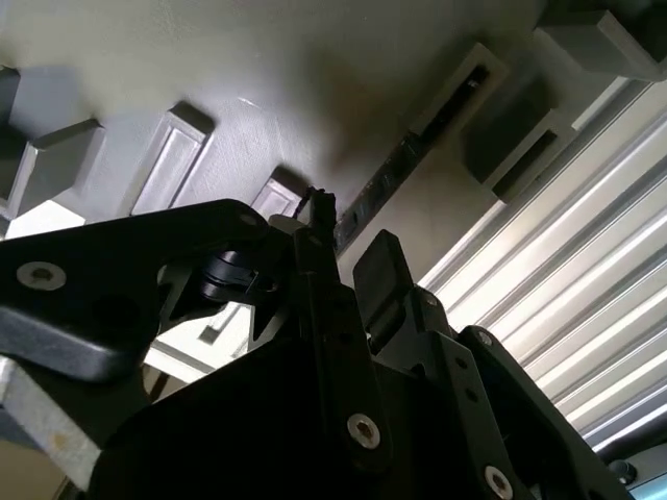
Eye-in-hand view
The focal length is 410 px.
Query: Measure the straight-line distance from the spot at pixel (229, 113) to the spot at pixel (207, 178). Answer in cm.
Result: 3.1 cm
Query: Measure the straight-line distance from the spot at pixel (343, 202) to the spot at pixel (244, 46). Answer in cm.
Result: 7.4 cm
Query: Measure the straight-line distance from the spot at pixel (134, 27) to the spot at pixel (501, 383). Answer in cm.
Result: 17.1 cm
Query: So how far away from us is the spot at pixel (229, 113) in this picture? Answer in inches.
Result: 6.5 in
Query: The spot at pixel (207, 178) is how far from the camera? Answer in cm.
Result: 17.9 cm
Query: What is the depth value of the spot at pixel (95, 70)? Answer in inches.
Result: 6.3 in
